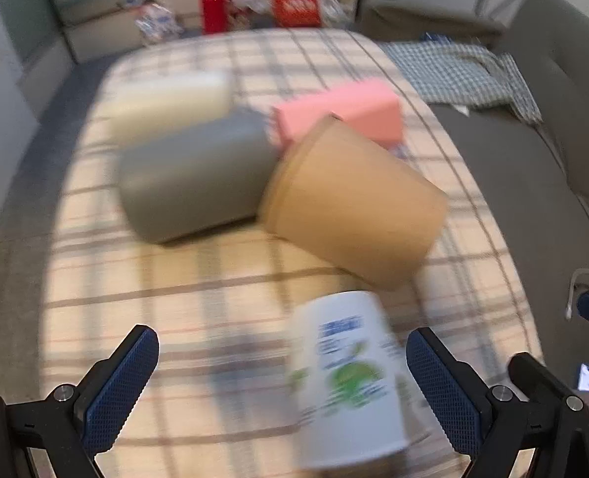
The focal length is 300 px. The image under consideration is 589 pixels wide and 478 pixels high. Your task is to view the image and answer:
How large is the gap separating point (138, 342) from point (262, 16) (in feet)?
5.724

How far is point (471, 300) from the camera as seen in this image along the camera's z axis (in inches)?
8.00

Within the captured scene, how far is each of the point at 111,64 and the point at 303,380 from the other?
1.803m

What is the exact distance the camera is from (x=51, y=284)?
7.20 inches

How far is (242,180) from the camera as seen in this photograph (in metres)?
0.176

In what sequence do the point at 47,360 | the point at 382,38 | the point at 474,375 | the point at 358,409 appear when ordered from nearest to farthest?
1. the point at 474,375
2. the point at 358,409
3. the point at 47,360
4. the point at 382,38

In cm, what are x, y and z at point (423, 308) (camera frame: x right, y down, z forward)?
(9.2, 4.9, 19.9)

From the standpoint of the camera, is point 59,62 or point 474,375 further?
point 59,62

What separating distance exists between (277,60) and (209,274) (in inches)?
11.28

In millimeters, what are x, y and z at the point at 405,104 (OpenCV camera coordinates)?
(128, -153, 309)

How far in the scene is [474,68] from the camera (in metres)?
0.676

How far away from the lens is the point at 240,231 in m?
0.218

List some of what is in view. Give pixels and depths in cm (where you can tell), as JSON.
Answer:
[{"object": "pink cup", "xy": [342, 112]}, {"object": "plaid-covered table", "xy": [204, 315], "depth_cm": 18.7}, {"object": "brown paper cup", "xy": [352, 206], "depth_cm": 15.2}, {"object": "grey cup", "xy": [194, 174], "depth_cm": 16.6}, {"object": "cream cup", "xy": [174, 102], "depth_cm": 19.6}]

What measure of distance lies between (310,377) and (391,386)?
0.037 m

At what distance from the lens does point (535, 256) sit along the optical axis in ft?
1.547

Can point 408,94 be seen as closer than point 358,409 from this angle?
No

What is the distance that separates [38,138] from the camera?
0.956 m

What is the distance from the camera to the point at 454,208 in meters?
0.244
